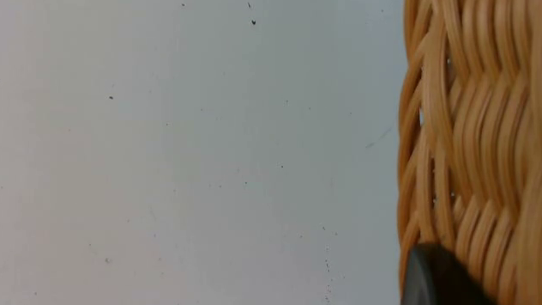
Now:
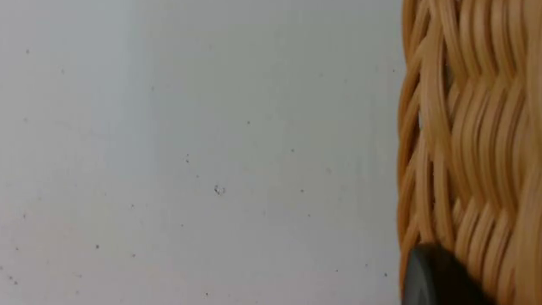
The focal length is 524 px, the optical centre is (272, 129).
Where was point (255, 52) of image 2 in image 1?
[132, 177]
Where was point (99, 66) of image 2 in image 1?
[38, 191]
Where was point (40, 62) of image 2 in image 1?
[5, 190]
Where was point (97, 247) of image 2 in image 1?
[32, 291]
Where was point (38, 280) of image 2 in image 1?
out of view
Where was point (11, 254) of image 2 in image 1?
out of view
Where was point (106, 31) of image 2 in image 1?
[43, 171]
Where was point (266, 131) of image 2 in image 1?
[136, 223]
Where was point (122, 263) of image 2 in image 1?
[46, 300]
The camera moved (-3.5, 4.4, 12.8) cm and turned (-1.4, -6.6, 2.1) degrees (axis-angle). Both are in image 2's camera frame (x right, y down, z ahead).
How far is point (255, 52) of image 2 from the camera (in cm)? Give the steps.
Match in image 1: (132, 177)
Lens distortion: small
Corrected for the turn = (132, 177) rotated by (1.4, 6.6, -2.1) degrees = (197, 167)
Disparity in y = 167 - 52 = 115 px
Pixels from centre = 167 - 129 = 38 px
Depth = (focal length * move down - pixels from centre * move ahead) / disparity = (524 * 4.4 - 38 * 12.8) / 115 = (2305.6 - 486.4) / 115 = 1819.2 / 115 = 15.8 cm
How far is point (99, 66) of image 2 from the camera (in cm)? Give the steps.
Match in image 1: (38, 191)
Lens distortion: small
Corrected for the turn = (38, 191) rotated by (1.4, 6.6, -2.1) degrees = (110, 183)
Disparity in y = 183 - 66 = 117 px
Pixels from centre = 183 - 129 = 54 px
Depth = (focal length * move down - pixels from centre * move ahead) / disparity = (524 * 4.4 - 54 * 12.8) / 117 = (2305.6 - 691.2) / 117 = 1614.4 / 117 = 13.8 cm
